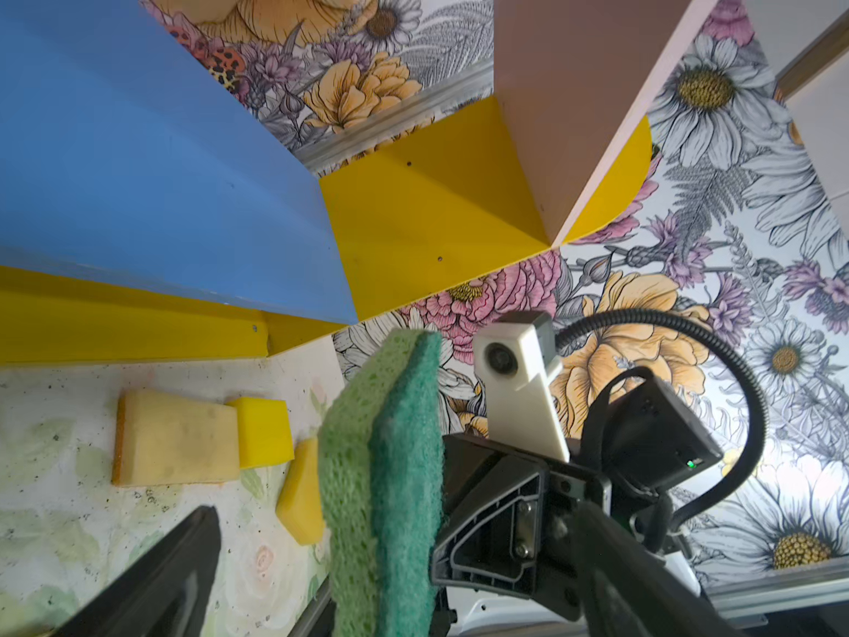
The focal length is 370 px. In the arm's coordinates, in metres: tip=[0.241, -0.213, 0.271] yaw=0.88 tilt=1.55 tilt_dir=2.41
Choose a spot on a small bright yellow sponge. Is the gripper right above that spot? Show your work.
Small bright yellow sponge: at (298, 509)
Going straight down, the gripper lands at: (62, 631)
Offset right in the image ≈ 0.245 m
Offset up in the image ≈ 0.232 m
Image right, in the arm's axes = (cos(yaw), sin(yaw)) = (cos(0.88), sin(0.88)) = (0.637, 0.771)
Image up, in the arm's axes = (-sin(yaw), cos(yaw)) = (-0.771, 0.637)
Move = offset right × image right + offset up × image up = 0.245 × (0.637, 0.771) + 0.232 × (-0.771, 0.637) = (-0.023, 0.337) m
Target = tip + move = (0.241, -0.213) + (-0.023, 0.337) = (0.218, 0.124) m
Length of the move = √((-0.023)² + 0.337²) = 0.338 m
Lined up (within 0.02 m)? 0.338 ≥ 0.02, so no
